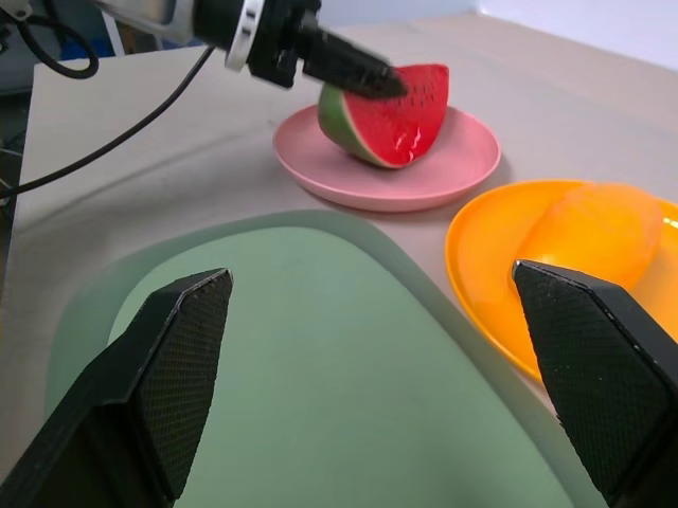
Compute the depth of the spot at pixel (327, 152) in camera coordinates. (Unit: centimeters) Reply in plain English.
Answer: The spot at pixel (327, 152) appears at a camera distance of 38.1 cm.
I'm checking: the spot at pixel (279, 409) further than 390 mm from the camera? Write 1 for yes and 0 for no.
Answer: 0
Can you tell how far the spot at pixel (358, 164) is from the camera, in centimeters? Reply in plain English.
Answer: The spot at pixel (358, 164) sits 36.4 cm from the camera.
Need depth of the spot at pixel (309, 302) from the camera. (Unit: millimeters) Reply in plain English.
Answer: From the viewpoint of this photo, the spot at pixel (309, 302) is 246 mm away.
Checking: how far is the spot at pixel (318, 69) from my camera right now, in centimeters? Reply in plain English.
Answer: The range from the camera to the spot at pixel (318, 69) is 28.6 cm.
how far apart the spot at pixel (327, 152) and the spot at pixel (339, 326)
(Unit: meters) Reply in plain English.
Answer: Taking depth into account, the spot at pixel (327, 152) and the spot at pixel (339, 326) are 0.199 m apart.
